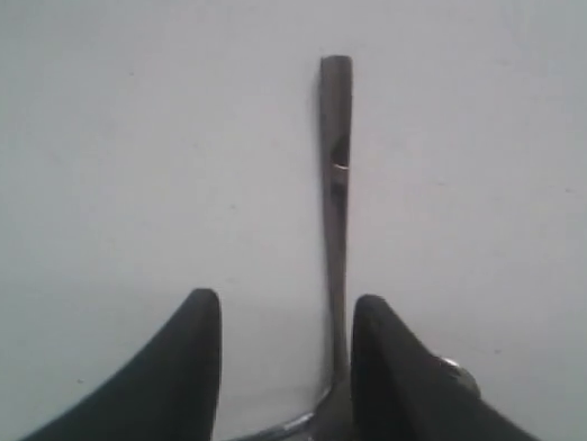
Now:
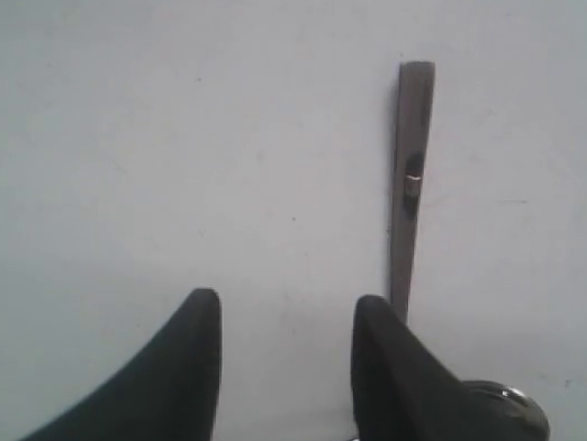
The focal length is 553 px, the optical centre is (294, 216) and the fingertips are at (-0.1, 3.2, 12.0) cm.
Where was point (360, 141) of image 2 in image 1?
[289, 132]
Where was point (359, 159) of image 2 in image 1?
[289, 150]
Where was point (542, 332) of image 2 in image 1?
[468, 308]
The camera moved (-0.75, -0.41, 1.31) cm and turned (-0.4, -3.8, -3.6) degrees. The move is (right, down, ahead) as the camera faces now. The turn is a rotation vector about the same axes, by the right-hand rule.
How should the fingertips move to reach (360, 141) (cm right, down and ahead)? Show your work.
Same point in image 1: (289, 132)
Lens distortion: small
Corrected for the turn = (289, 132) rotated by (0.4, 3.8, 3.6) degrees = (331, 129)
Disparity in x = 331 − 360 = -29 px
Pixels from centre = 331 − 294 = 37 px
Depth = (focal length × move right − pixels from centre × move ahead) / disparity = (553 × (-0.75) − 37 × 1.31) / (-29) = (-414.75 − 48.47) / (-29) = -463.22 / (-29) = 16.0 cm
Right of the camera = (x − centre x) × depth / focal length = (360 − 294) × 16.0 / 553 = 1.9 cm
Down from the camera = (y − centre y) × depth / focal length = (141 − 216) × 16.0 / 553 = -2.2 cm
Offset = (right, down, depth) − fingertips = (1.9, -2.2, 16.0) − (-0.1, 3.2, 12.0) = (2.0, -5.4, 4.0) cm
Between the fingers? no
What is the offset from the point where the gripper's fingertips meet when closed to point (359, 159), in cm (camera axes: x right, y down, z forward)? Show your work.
Same point in image 1: (289, 150)
Lens distortion: small
Corrected for the turn = (289, 150) rotated by (0.4, 3.8, 3.6) degrees = (330, 147)
Disparity in x = 330 − 359 = -29 px
Pixels from centre = 330 − 294 = 36 px
Depth = (focal length × move right − pixels from centre × move ahead) / disparity = (553 × (-0.75) − 36 × 1.31) / (-29) = (-414.75 − 47.16) / (-29) = -461.91 / (-29) = 15.9 cm
Right of the camera = (x − centre x) × depth / focal length = (359 − 294) × 15.9 / 553 = 1.9 cm
Down from the camera = (y − centre y) × depth / focal length = (159 − 216) × 15.9 / 553 = -1.6 cm
Offset = (right, down, depth) − fingertips = (1.9, -1.6, 15.9) − (-0.1, 3.2, 12.0) = (2.0, -4.8, 3.9) cm
Between the fingers? no
